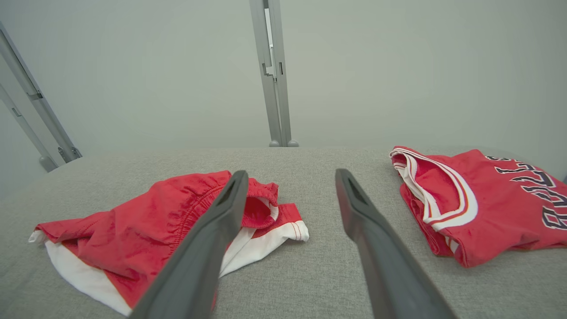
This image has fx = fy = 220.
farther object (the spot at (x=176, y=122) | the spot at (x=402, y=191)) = spot at (x=176, y=122)
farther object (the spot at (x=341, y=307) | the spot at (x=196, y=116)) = spot at (x=196, y=116)
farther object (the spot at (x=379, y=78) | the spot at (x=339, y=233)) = spot at (x=379, y=78)
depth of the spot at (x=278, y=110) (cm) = 74.1
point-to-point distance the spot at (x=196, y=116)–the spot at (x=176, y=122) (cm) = 9.1
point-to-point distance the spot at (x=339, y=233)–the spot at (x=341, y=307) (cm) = 8.0
